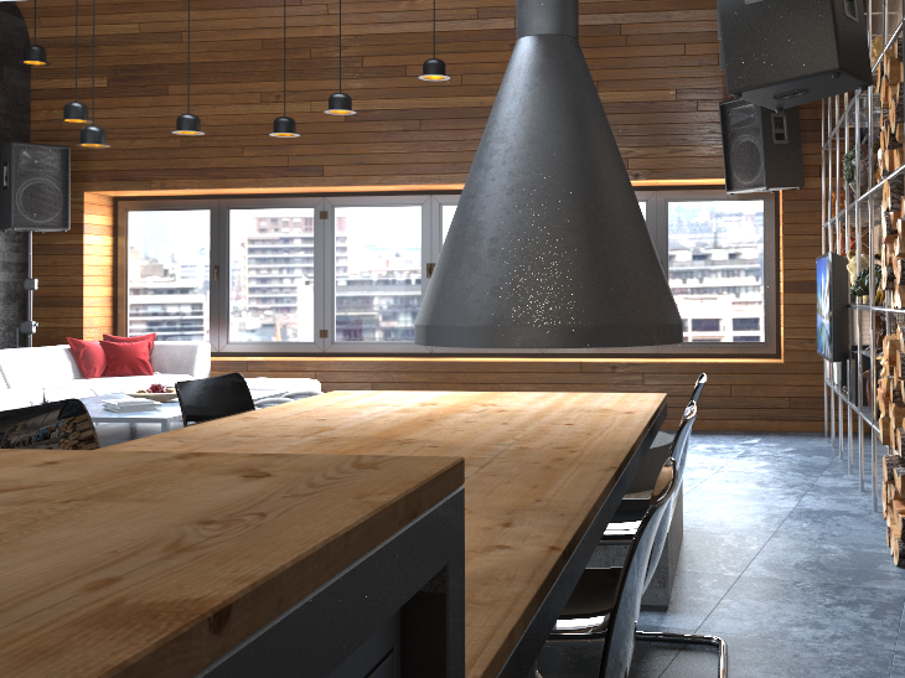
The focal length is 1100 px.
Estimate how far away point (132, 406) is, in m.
6.161
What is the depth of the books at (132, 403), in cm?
612.9
